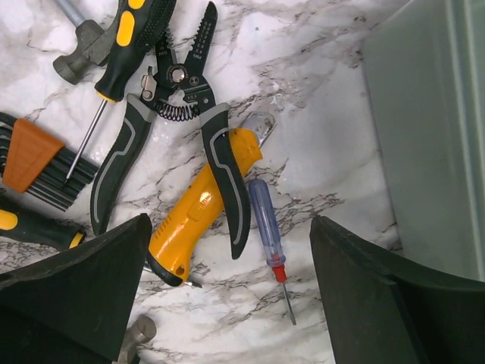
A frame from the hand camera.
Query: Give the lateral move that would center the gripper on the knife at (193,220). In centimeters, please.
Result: Around 3.0 cm to the left.
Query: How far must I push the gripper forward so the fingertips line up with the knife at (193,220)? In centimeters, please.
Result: That'd be 3.5 cm.
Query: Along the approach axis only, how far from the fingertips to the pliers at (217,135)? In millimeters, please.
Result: About 66 mm, forward only.
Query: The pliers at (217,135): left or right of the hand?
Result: Left, as far as I can tell.
